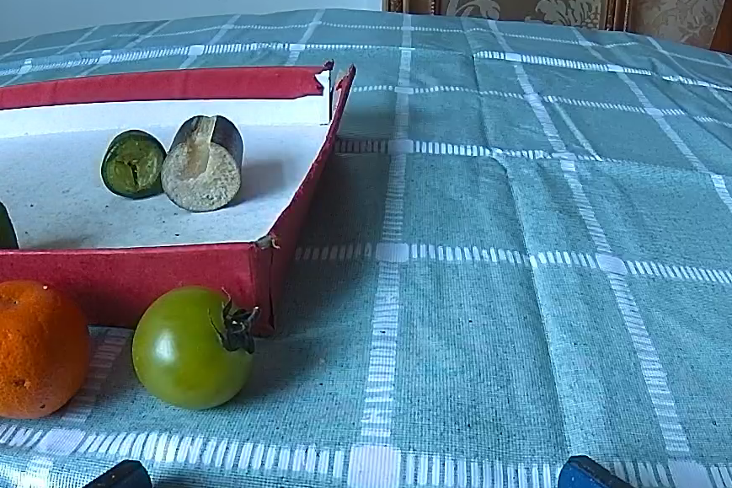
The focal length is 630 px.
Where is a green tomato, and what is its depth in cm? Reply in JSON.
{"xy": [191, 342], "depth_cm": 16.2}
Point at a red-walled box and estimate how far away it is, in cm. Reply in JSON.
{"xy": [32, 144], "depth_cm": 33.8}
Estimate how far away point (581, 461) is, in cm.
13.3
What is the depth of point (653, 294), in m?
0.22
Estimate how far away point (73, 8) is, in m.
0.80
